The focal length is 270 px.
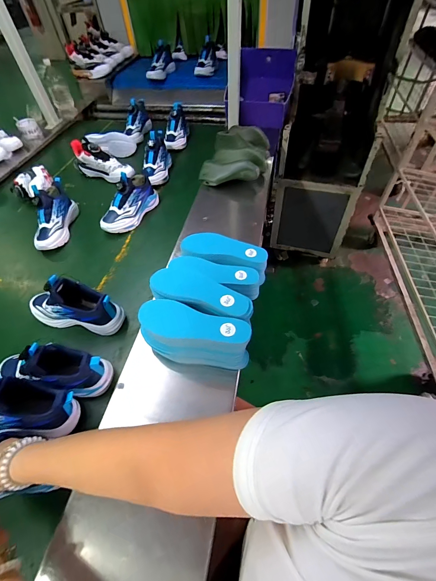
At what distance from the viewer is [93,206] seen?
3.062 feet

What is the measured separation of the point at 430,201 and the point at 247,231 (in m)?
0.978

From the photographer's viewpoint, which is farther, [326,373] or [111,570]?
[326,373]

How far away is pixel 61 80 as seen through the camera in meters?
1.299

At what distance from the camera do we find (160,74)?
134.3 centimetres

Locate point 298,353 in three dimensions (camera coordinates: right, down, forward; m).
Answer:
(0.380, 0.296, 1.280)

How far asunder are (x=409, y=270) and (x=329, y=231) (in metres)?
0.396

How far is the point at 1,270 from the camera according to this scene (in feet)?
2.604

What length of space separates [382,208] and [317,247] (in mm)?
437

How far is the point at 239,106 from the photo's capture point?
1058 mm

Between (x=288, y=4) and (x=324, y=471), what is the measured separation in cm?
193.7

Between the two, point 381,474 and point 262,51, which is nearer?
point 381,474

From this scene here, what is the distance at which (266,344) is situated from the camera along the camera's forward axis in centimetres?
127.8

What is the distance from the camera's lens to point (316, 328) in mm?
1383

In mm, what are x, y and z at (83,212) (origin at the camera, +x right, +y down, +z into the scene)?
(-454, -265, 923)

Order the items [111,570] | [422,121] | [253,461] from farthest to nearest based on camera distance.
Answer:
[422,121], [111,570], [253,461]

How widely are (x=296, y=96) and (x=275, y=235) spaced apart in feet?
2.101

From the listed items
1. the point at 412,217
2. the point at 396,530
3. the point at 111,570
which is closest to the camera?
the point at 396,530

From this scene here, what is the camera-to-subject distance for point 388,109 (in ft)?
6.733

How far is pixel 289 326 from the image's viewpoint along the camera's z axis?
55.22 inches

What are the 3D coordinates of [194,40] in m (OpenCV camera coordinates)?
(-0.124, -1.331, 1.451)

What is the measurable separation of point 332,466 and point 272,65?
146.2 centimetres

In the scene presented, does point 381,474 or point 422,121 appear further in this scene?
point 422,121
